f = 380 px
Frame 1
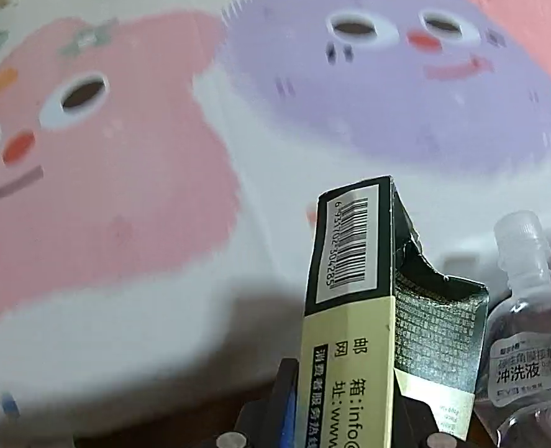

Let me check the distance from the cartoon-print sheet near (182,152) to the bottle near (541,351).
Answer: approximately 23.3 cm
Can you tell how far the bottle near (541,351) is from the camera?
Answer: approximately 13.1 cm
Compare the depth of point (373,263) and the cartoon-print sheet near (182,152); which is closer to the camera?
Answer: point (373,263)
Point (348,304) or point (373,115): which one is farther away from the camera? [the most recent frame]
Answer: point (373,115)
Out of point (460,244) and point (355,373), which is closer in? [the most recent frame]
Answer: point (355,373)
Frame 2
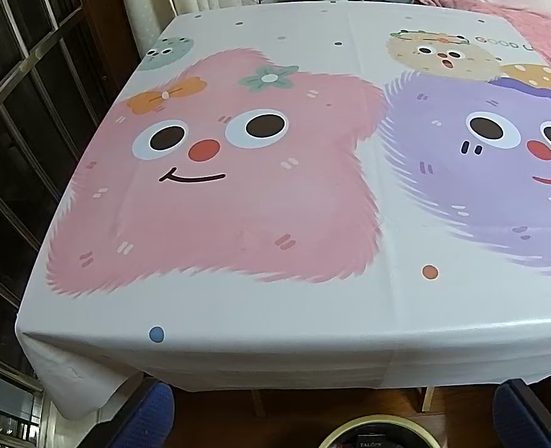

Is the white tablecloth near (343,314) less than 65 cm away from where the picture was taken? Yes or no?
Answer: yes
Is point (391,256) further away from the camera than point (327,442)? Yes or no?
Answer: no
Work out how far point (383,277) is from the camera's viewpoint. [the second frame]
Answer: approximately 27.9 cm
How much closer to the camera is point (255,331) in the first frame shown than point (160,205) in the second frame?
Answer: 17.0 cm
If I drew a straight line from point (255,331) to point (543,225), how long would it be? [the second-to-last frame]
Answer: approximately 19.8 cm
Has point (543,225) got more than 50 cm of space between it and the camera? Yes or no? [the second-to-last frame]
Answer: no
